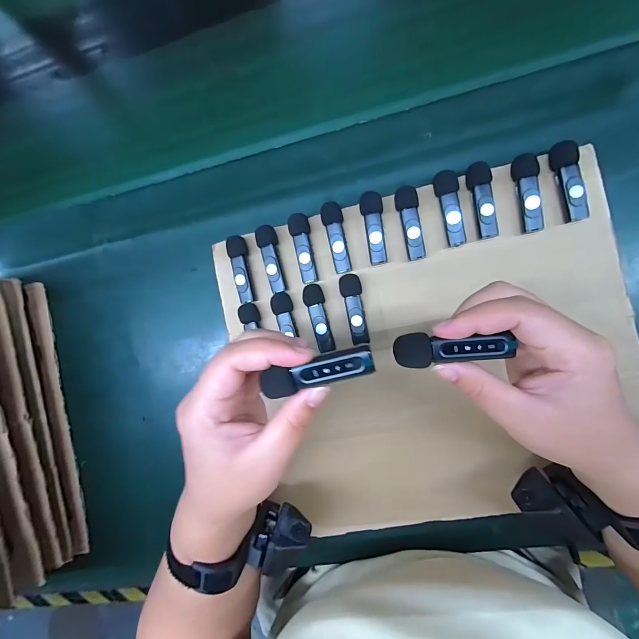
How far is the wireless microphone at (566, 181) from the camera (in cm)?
26.8
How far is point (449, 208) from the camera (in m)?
0.274
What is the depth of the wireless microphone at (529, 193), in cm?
27.2
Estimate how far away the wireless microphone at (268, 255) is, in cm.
31.0
